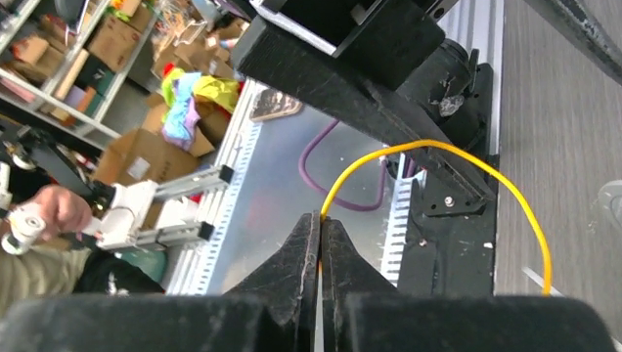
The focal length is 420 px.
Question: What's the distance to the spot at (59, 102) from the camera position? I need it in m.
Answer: 3.16m

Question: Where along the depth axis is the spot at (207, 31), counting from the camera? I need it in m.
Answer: 3.40m

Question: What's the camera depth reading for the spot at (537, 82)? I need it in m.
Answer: 0.45m

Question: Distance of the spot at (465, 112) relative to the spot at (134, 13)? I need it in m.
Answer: 3.87m

